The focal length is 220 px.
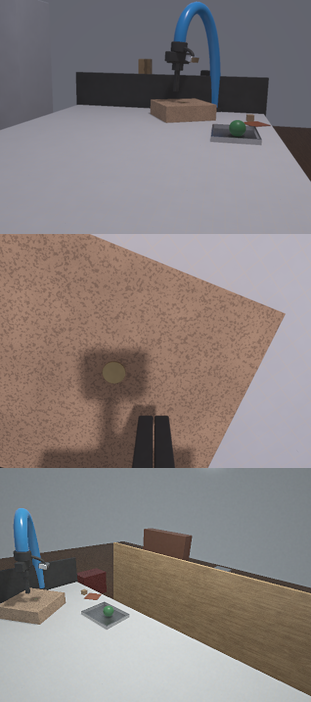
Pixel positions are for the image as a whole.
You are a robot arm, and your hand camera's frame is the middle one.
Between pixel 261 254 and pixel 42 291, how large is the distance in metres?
0.213

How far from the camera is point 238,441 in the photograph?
290 millimetres

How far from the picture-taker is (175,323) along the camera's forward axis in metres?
0.178

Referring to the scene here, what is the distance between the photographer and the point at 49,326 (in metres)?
0.174

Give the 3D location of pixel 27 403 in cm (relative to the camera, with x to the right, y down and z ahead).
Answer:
(-10.8, 4.4, 18.9)

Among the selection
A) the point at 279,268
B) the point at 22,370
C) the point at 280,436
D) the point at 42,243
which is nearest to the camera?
the point at 42,243

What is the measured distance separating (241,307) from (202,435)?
4.62 inches

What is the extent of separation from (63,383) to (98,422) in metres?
0.045

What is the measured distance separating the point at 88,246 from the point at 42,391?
0.120 m

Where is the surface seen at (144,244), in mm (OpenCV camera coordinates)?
(-11, -106, 224)

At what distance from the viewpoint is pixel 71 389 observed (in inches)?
7.41

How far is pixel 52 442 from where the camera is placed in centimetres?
20.0

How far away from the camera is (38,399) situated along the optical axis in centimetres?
18.9

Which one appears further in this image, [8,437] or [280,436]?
[280,436]

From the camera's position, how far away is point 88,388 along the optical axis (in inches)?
7.42

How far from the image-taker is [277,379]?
26.9 centimetres

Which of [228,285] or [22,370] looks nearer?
[22,370]
